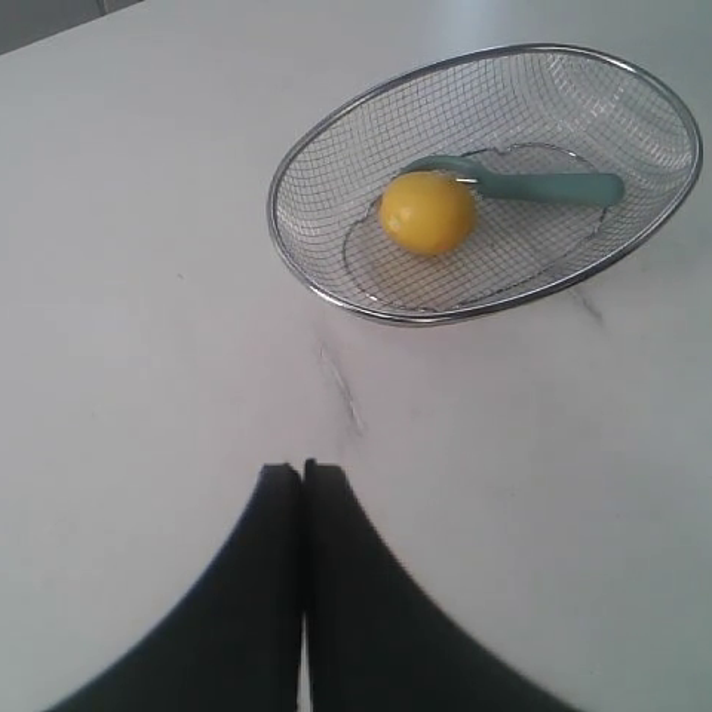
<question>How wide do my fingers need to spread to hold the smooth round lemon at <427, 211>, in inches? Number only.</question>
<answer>2.5</answer>
